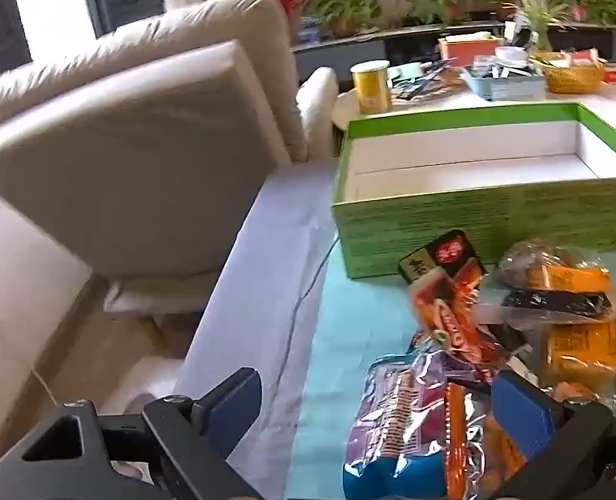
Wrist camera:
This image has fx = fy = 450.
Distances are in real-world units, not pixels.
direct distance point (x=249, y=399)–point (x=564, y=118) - 48.3 centimeters
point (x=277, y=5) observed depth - 65.1 centimeters
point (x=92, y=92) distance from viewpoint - 60.8 centimeters
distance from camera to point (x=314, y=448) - 24.1 centimeters
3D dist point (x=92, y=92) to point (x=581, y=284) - 67.3 centimeters
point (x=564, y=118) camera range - 44.3 centimeters
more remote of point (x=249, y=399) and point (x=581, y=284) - point (x=581, y=284)
